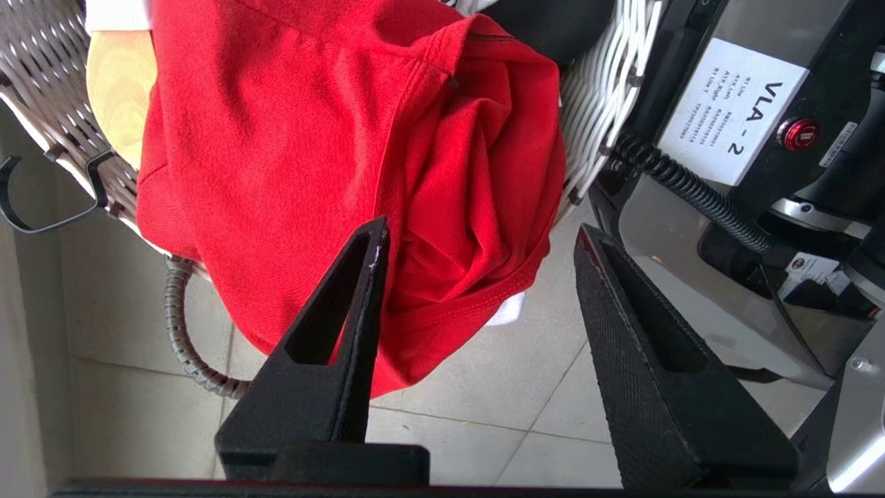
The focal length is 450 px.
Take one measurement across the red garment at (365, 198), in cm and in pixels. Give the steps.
Actual size ≈ 20.1 cm
Opposite edges: (137, 198), (559, 198)
Apparent size = 559 − 137 = 422 px
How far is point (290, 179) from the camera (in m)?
0.174
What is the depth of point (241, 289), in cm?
19.9
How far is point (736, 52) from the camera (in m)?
0.328
